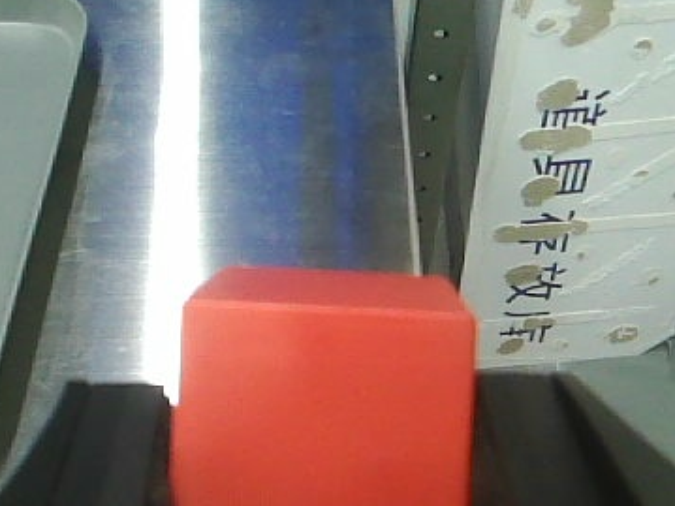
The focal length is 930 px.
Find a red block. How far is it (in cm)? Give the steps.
Position in the image: (324, 416)
Edge pixels: (174, 428), (469, 442)
Span in pixels = sqrt((469 - 174)**2 + (442 - 428)**2) = 295 px
True span ~ 3.3 cm
Depth = focal length * true span / span in pixels = 930 * 3.3 / 295 = 10.4 cm
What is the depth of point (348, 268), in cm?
33.4
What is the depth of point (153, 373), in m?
0.310
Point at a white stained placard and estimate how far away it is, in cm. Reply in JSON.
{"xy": [662, 17], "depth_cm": 85.2}
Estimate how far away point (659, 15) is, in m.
0.852
